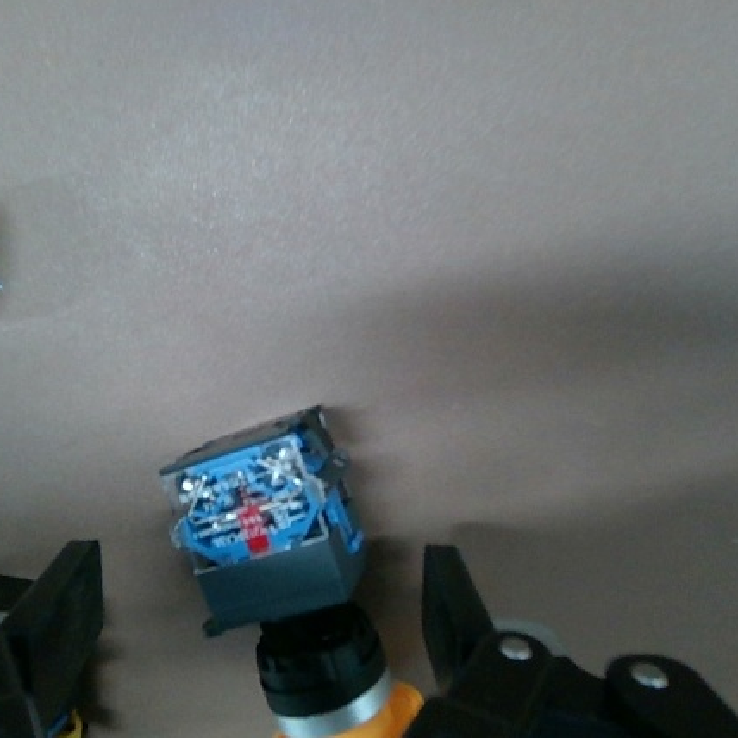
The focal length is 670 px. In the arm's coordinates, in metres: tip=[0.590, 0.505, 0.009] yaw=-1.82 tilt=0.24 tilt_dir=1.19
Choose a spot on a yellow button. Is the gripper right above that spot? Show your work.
Yellow button: at (268, 537)
Spot straight below the gripper: (267, 569)
Error right in the picture ≈ 0.005 m
Error up in the picture ≈ 0.016 m
Picture right, in the arm's axes = (cos(yaw), sin(yaw)) = (cos(-1.82), sin(-1.82)) = (-0.247, -0.969)
Picture up, in the arm's axes = (-sin(yaw), cos(yaw)) = (0.969, -0.247)
Move = error right * picture right + error up * picture up = 0.005 * (-0.247, -0.969) + 0.016 * (0.969, -0.247) = (0.014, -0.009) m
New position = tip + move = (0.590, 0.505) + (0.014, -0.009) = (0.604, 0.496) m
Length of the move = sqrt(0.014^2 + (-0.009)^2) = 0.017 m
Lined up (within 0.02 m)? 0.017 < 0.02, so yes
